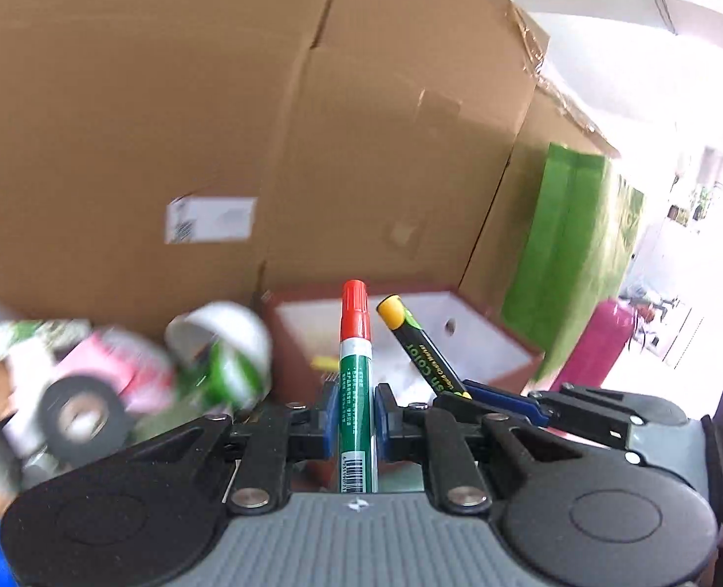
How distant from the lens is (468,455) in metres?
0.073

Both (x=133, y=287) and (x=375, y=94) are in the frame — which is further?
(x=375, y=94)

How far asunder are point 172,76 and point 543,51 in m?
0.479

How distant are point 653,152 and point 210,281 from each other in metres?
3.226

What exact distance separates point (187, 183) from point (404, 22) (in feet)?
0.845

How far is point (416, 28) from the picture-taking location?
0.968 ft

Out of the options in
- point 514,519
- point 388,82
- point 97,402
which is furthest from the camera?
point 388,82

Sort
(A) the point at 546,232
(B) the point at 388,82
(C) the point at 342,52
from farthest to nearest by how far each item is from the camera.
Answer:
(A) the point at 546,232
(B) the point at 388,82
(C) the point at 342,52

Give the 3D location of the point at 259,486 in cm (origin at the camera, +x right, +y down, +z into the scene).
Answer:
(-1.9, 3.7, 6.1)

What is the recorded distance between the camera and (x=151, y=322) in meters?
0.320

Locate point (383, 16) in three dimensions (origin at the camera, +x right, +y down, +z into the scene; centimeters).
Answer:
(2.2, -26.2, 27.3)

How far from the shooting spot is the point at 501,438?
0.261 feet

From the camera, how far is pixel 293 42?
25.2 cm

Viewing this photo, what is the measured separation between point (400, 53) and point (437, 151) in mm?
131

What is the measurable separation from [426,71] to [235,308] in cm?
31.3

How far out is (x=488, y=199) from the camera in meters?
0.506

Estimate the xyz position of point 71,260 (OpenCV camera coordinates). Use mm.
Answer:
(-255, -31, 246)

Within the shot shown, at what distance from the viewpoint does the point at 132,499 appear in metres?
0.049

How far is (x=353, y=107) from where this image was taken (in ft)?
1.043

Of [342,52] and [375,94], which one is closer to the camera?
[342,52]

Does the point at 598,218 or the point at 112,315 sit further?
the point at 598,218

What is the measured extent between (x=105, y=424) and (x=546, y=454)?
10.08 inches

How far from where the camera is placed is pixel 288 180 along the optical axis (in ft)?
1.073
